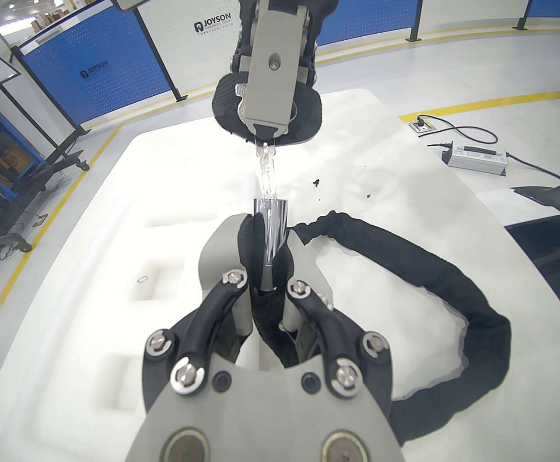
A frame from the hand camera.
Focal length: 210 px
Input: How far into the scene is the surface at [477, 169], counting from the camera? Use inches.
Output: 38.9 inches.
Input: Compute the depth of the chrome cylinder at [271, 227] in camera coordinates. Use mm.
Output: 106 millimeters.
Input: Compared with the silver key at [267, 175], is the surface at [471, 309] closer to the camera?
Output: No.
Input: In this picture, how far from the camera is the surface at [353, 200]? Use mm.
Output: 275 millimeters.
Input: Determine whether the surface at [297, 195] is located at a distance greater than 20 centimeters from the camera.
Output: Yes.
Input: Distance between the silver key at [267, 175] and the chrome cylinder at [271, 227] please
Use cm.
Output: 2.9 centimeters.
